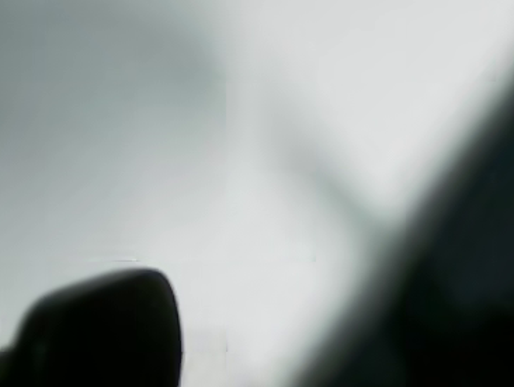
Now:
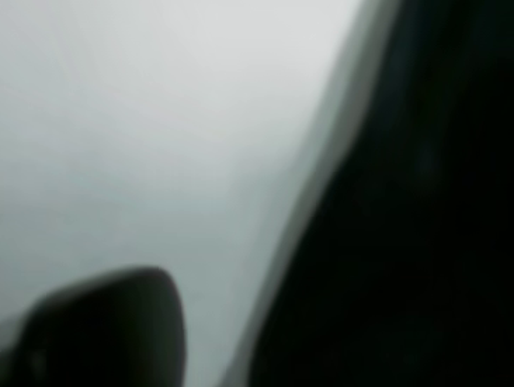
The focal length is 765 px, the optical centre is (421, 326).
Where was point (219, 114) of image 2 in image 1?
[242, 293]
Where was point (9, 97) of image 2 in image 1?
[114, 257]
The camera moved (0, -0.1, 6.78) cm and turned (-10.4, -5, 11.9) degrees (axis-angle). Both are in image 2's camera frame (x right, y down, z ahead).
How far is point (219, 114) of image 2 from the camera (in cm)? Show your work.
Match in image 1: (242, 293)
Lens distortion: small
Corrected for the turn = (242, 293) rotated by (10.4, 5, -11.9) degrees = (291, 185)
Parallax in x = 291 - 219 = 72 px
Pixels from centre = 291 - 421 = -130 px
Depth = (focal length * move right - pixels from centre * move ahead) / parallax = (765 * 0 - (-130) * 6.78) / 72 = (0 - (-881.4)) / 72 = 881.4 / 72 = 12.2 cm
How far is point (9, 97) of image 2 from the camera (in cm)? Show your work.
Match in image 1: (114, 257)
Lens distortion: small
Corrected for the turn = (114, 257) rotated by (10.4, 5, -11.9) degrees = (160, 177)
Parallax in x = 160 - 9 = 151 px
Pixels from centre = 160 - 421 = -261 px
Depth = (focal length * move right - pixels from centre * move ahead) / parallax = (765 * 0 - (-261) * 6.78) / 151 = (0 - (-1769.58)) / 151 = 1769.58 / 151 = 11.7 cm
